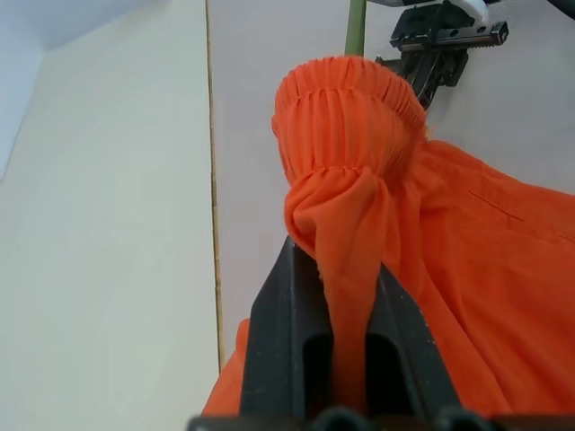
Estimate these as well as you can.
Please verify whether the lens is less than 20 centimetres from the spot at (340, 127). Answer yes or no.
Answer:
Yes.
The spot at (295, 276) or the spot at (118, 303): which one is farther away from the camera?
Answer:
The spot at (118, 303).
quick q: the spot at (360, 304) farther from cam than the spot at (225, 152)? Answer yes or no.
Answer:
No.
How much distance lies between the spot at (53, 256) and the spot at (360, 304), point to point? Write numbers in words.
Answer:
Forty-eight centimetres.
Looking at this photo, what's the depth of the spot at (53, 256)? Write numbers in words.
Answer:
Forty-four centimetres.
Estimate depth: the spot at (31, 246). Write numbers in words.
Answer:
Forty-seven centimetres.
